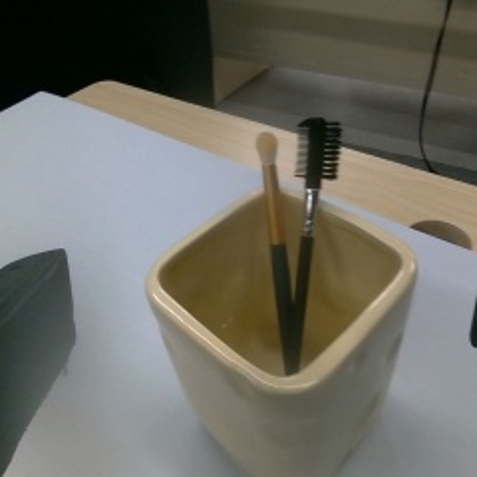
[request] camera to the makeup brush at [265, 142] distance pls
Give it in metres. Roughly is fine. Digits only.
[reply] 0.19
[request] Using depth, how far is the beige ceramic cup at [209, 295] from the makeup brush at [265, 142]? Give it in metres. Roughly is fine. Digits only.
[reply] 0.08
